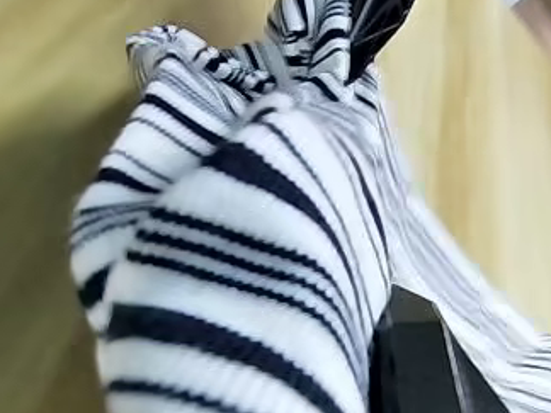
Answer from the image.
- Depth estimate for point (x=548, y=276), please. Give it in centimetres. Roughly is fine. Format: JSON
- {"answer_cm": 31}
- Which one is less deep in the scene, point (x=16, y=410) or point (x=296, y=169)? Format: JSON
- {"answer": "point (x=296, y=169)"}
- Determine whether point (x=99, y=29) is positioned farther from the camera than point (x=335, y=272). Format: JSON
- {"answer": true}
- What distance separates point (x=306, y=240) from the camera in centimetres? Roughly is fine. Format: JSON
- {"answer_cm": 6}
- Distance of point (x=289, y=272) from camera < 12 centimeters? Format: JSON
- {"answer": true}
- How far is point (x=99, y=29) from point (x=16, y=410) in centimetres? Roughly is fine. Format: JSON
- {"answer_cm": 14}
